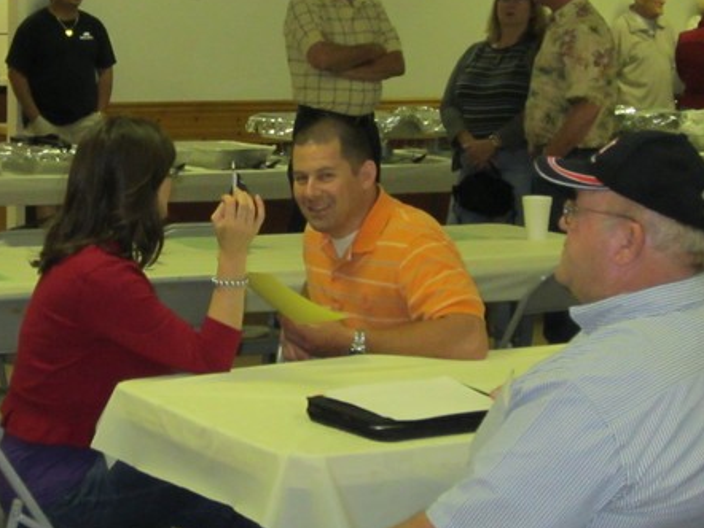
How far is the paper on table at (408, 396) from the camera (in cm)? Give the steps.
Endpoints: (328, 398), (470, 386)
Real size ≈ 26.0 cm
Apparent size = √((470 − 328)² + (398 − 386)²) = 143 px
Focal length ≈ 1800 px
Distance = focal length × real size ÷ apparent size = 1800 × 26.0 ÷ 143 = 327.3 cm
